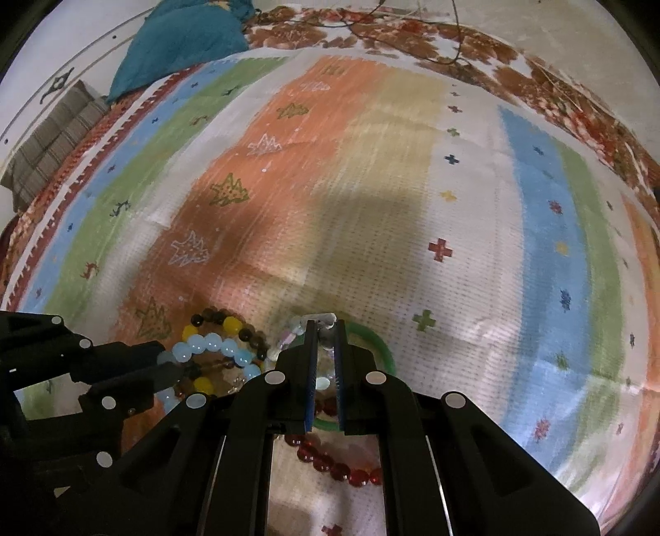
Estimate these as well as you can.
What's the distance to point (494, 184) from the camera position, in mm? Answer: The depth at point (494, 184) is 211 mm.
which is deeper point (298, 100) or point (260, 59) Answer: Measured from the camera, the farther of point (298, 100) and point (260, 59) is point (260, 59).
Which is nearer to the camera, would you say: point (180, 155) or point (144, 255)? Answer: Between point (180, 155) and point (144, 255), the one more in the foreground is point (144, 255).
